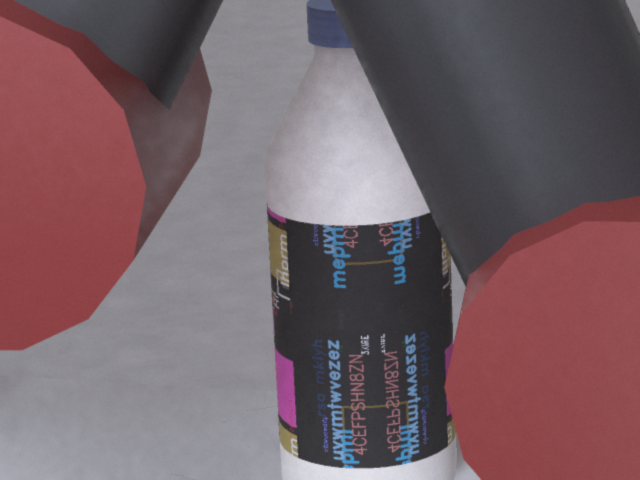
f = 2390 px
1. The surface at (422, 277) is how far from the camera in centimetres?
83.5
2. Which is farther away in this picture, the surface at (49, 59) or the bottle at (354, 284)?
bottle at (354, 284)
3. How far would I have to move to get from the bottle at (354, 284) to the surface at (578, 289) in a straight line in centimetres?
18.0
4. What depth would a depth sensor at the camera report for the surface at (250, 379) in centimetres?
291.9
